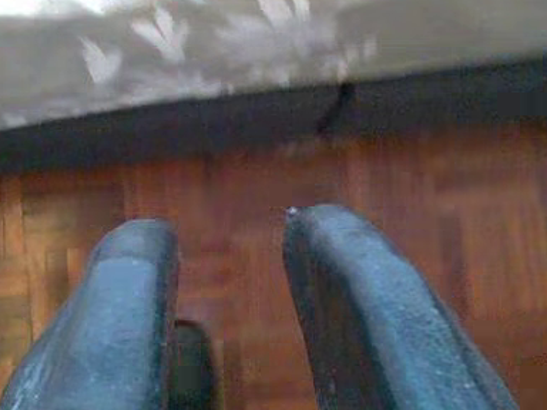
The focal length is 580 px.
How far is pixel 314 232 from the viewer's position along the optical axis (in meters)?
0.090

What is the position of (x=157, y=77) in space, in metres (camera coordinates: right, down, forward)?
(-0.080, -0.088, 0.383)

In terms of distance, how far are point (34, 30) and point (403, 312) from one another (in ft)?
1.024

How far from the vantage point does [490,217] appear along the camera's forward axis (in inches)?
29.89

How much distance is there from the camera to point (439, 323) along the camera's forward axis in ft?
0.220

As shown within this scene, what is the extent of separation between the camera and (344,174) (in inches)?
28.88

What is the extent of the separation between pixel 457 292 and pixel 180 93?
49.6 cm

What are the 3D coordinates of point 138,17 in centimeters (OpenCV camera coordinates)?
(-7.8, -10.8, 32.0)

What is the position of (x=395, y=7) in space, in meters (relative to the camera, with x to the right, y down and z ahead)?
(0.073, -0.119, 0.347)

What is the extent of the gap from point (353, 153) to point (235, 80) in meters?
0.356

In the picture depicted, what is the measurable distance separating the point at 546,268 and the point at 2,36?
70.5 centimetres

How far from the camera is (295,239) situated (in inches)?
3.94

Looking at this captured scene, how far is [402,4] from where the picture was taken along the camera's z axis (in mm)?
345

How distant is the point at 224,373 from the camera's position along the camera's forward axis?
2.312 ft

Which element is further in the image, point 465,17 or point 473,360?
point 465,17

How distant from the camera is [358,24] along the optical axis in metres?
0.360

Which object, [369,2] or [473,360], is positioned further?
[369,2]

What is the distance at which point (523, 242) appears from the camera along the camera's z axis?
76.5 centimetres

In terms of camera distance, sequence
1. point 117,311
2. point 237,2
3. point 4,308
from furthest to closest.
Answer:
point 4,308, point 237,2, point 117,311

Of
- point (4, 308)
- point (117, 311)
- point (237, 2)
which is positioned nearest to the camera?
point (117, 311)

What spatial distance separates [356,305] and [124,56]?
1.047ft

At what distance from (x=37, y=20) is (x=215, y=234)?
1.437ft

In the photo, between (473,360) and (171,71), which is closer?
(473,360)
